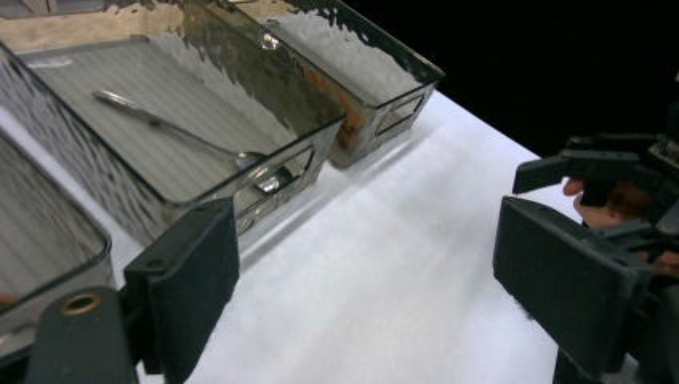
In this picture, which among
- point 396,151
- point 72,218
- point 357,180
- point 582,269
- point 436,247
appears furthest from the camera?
point 396,151

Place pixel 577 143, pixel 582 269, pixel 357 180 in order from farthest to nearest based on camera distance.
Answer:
pixel 357 180, pixel 577 143, pixel 582 269

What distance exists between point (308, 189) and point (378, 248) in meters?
0.080

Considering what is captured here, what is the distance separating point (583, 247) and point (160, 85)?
0.361 meters

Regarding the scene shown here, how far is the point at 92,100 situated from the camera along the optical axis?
0.290 m

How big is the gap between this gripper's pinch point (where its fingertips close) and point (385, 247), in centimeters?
18.7

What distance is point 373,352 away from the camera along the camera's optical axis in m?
0.230

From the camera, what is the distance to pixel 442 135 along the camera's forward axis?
0.445m

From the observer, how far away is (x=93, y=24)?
0.332 m

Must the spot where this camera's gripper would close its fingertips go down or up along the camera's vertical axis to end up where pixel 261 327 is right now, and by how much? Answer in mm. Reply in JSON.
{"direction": "down", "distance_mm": 77}

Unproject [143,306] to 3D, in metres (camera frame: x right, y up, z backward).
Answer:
(-0.036, -0.021, -0.064)

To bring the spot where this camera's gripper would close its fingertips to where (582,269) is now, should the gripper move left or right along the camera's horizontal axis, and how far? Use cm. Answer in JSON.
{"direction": "right", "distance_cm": 3.9}

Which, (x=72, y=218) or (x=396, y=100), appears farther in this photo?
(x=396, y=100)

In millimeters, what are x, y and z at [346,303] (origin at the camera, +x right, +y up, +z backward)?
(5, -79, -248)

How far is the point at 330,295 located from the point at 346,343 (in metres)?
0.034

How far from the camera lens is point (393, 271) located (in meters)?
0.281

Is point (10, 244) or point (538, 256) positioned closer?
point (538, 256)

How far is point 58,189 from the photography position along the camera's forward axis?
15.2 centimetres

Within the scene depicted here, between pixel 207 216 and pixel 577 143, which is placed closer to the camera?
pixel 207 216

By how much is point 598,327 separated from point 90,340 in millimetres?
88

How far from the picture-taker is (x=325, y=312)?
0.779 feet

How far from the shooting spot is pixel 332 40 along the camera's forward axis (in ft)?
1.492

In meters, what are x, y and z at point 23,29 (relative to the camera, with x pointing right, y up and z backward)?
(-0.267, 0.138, -0.292)

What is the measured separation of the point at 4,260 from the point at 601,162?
0.384 metres

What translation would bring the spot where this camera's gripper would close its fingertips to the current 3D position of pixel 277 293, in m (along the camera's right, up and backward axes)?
(-0.051, -0.061, -0.122)

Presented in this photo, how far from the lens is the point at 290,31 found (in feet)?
1.602

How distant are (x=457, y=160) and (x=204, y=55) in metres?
0.301
